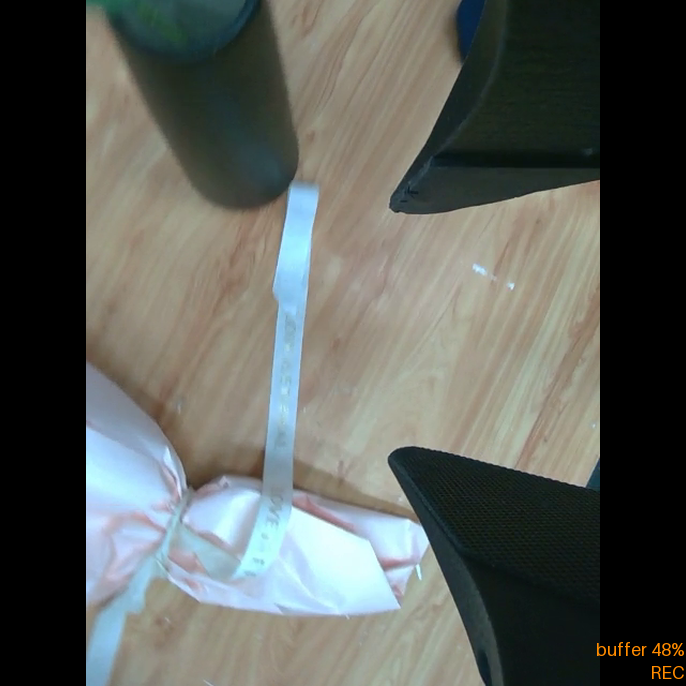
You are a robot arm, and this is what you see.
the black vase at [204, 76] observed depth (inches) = 7.8
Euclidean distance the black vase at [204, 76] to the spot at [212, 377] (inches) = 9.9
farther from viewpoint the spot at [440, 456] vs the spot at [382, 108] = spot at [382, 108]
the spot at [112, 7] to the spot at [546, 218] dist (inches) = 14.5
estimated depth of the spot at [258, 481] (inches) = 14.5
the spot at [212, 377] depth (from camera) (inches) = 15.5
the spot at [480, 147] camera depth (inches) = 3.5
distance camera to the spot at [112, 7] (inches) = 6.5
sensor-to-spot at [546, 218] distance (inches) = 16.3
